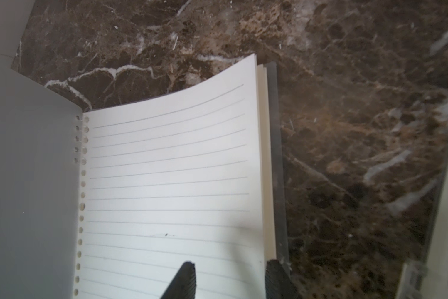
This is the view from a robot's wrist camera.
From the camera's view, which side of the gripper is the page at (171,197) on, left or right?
left
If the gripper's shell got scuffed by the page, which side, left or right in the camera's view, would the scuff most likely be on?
left
